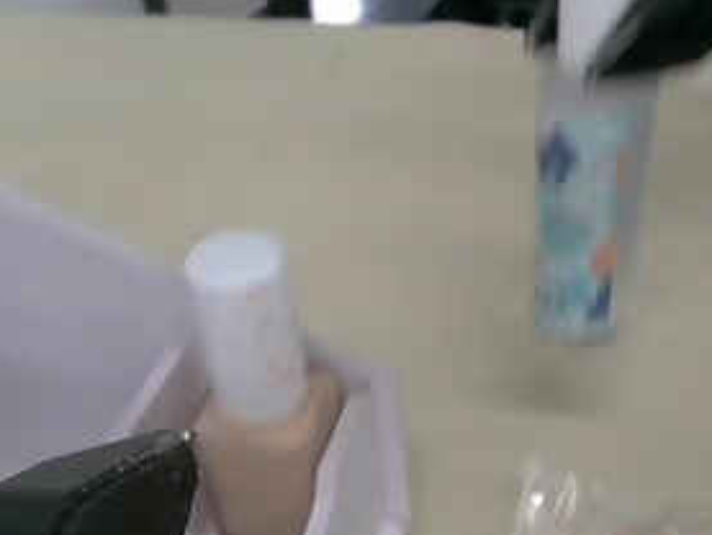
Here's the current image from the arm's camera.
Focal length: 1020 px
Query: If I drew a straight line from the surface at (281,204) to the surface at (690,497), how long would it be (meters)? A rough figure will do.
Result: 0.27 metres.
Query: Is it the surface at (690,497) or the surface at (281,204) that's closer to the camera?
Result: The surface at (690,497).
Query: Can you tell how far the surface at (597,52) is from the camera (meters)? A rough figure will do.
Result: 0.26 metres.
